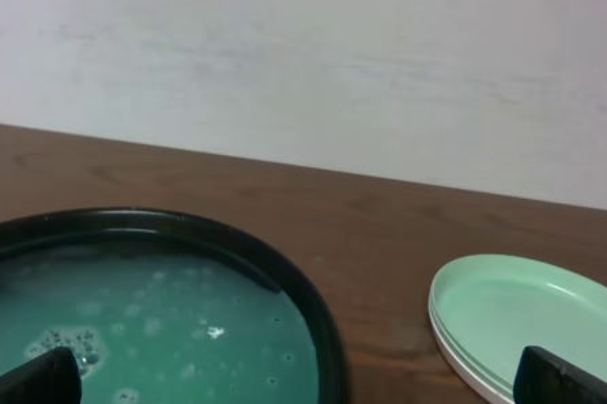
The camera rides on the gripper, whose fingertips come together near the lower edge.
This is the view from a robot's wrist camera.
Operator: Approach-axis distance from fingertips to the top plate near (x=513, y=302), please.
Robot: 253 millimeters
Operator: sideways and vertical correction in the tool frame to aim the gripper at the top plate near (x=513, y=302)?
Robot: right by 195 millimeters, down by 152 millimeters
